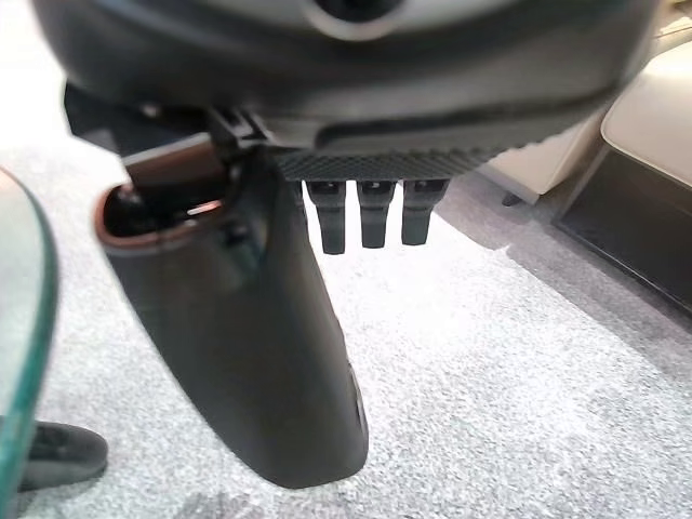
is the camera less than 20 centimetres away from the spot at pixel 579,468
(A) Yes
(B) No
(B) No
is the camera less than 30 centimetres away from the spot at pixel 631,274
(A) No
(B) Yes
(A) No
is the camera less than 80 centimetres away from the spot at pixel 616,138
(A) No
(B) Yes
(B) Yes
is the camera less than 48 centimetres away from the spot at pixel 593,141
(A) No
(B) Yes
(A) No
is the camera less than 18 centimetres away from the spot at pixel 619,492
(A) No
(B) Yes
(A) No
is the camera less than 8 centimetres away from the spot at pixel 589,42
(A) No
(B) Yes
(B) Yes
